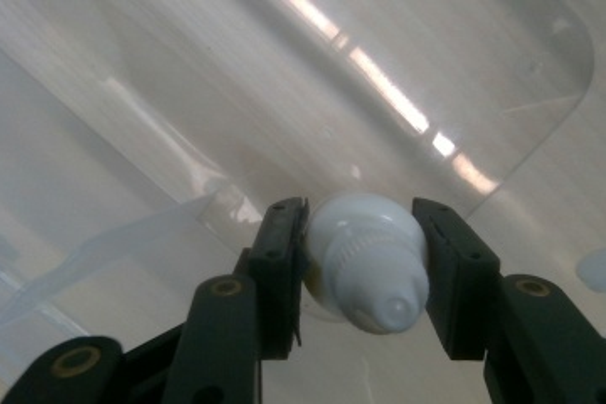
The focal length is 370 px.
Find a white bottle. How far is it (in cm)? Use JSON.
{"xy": [366, 246], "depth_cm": 7.5}
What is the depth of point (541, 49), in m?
0.159
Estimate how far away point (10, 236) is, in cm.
17.6
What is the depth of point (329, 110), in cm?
16.4
